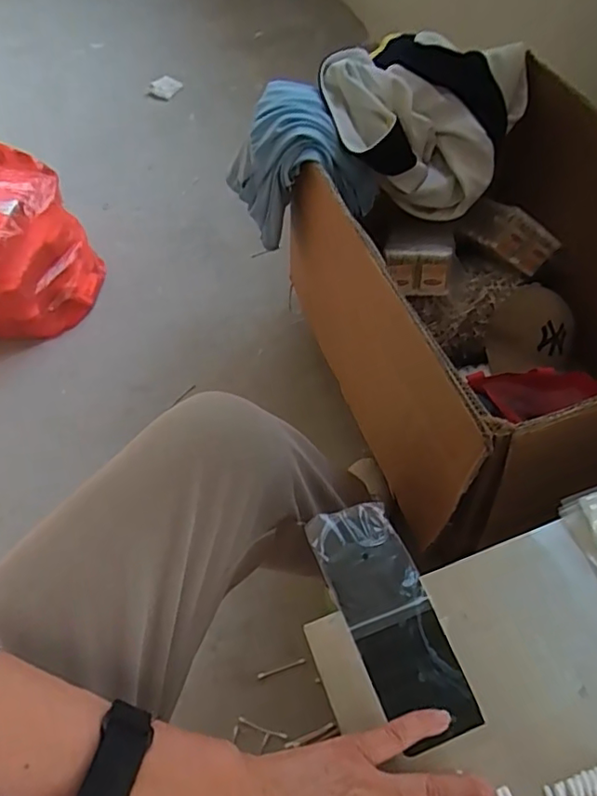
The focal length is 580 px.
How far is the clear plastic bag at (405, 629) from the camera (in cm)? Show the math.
Edge pixels: (342, 509), (446, 740)
Actual span ≈ 18.5 cm
Apparent span = sqrt((446 - 342)^2 + (740 - 509)^2) = 253 px
Depth = focal length * actual span / apparent span = 580 * 18.5 / 253 = 42.4 cm
